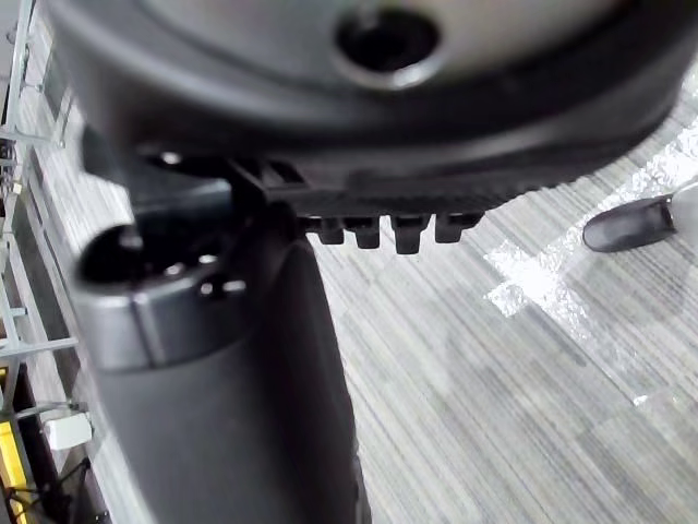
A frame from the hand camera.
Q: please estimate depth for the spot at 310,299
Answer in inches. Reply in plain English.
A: Close to 2.6 in.
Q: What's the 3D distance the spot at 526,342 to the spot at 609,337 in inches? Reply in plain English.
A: Approximately 5.0 in.
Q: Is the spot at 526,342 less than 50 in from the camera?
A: yes
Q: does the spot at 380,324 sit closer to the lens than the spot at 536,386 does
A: no
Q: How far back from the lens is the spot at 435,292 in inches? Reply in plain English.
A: Close to 27.8 in.
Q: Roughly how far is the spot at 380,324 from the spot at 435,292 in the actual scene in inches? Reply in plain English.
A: I get 6.6 in.
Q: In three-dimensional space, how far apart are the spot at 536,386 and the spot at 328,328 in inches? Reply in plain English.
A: About 27.0 in, straight-line.
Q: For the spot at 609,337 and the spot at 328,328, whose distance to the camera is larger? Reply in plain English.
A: My answer is the spot at 609,337.
